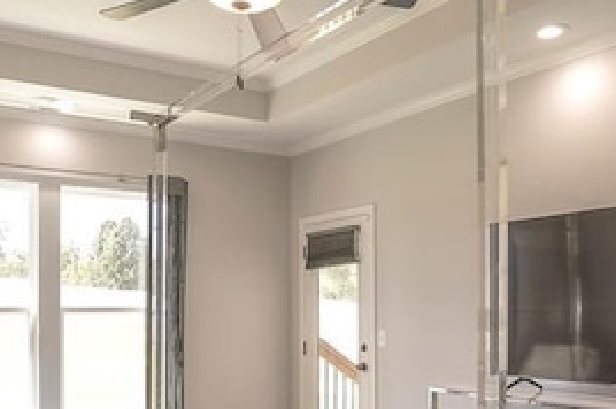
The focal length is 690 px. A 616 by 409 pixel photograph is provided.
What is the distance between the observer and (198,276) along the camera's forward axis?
17.1 ft

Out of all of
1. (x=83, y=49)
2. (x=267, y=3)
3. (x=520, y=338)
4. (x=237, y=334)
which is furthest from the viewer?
(x=237, y=334)

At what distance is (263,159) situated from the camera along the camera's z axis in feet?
18.7

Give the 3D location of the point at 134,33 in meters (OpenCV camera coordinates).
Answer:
(-1.01, -0.96, 4.10)

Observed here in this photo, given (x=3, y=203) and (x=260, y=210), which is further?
(x=260, y=210)

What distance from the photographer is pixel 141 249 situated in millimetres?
5135

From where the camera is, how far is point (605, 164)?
11.9 ft

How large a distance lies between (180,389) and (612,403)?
2772 mm

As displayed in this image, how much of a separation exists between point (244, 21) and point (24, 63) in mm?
1317

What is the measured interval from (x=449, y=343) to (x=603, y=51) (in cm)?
181

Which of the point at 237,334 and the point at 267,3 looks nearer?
the point at 267,3

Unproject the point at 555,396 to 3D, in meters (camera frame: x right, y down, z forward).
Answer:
(1.20, 0.95, 3.38)

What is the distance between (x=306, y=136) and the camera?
18.0 feet

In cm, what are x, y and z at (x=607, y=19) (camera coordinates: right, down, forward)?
(135, -82, 343)

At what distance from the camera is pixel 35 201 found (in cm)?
465

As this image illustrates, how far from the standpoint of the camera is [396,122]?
16.0 ft

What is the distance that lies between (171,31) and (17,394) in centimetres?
258

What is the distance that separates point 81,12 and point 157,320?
1703 millimetres

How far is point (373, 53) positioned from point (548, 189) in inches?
49.1

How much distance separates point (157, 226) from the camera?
3846 mm

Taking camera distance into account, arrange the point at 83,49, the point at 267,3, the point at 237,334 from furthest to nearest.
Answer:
the point at 237,334 → the point at 83,49 → the point at 267,3

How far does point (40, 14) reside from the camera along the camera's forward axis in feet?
12.6

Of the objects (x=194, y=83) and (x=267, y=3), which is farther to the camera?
(x=194, y=83)
